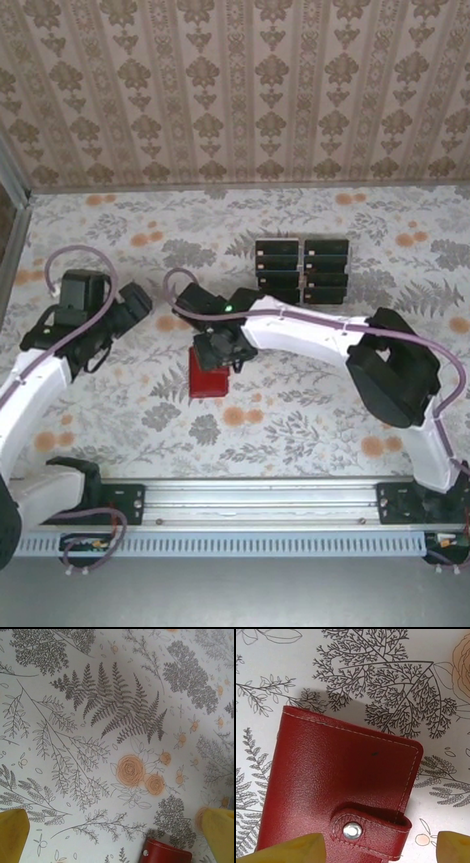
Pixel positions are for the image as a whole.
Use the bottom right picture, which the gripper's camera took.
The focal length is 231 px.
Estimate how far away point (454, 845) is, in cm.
7.6
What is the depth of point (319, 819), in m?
0.117
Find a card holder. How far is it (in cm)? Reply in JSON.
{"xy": [341, 779], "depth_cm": 11.4}
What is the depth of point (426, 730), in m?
0.126
